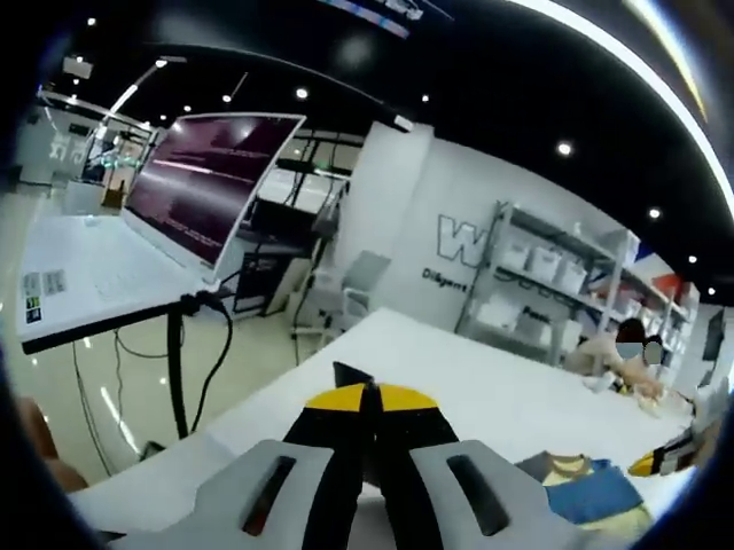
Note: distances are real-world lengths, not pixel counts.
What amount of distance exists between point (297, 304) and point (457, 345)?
194.2 centimetres

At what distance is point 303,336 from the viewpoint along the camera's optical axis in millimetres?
2217

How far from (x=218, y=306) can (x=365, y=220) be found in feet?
7.75

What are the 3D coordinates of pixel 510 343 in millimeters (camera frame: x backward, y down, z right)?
(-2333, 777, 1546)

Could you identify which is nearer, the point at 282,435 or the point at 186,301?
the point at 186,301

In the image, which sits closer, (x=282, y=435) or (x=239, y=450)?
(x=239, y=450)

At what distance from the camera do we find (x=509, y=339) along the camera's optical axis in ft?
7.66

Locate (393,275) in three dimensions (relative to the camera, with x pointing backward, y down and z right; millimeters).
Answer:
(-2717, 20, 238)

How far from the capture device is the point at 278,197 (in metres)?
3.52

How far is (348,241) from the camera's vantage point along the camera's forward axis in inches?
99.03

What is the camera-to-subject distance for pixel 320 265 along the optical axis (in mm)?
2538

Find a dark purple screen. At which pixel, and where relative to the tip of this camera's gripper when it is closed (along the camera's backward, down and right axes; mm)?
(213, 183), offset (-127, -167, -203)

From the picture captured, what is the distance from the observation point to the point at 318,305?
2231 millimetres

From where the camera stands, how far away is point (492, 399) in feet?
1.51

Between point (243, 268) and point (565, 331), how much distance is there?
9.851ft

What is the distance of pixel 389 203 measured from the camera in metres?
2.46

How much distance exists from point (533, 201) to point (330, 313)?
263.7cm

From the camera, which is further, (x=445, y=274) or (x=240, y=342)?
(x=445, y=274)
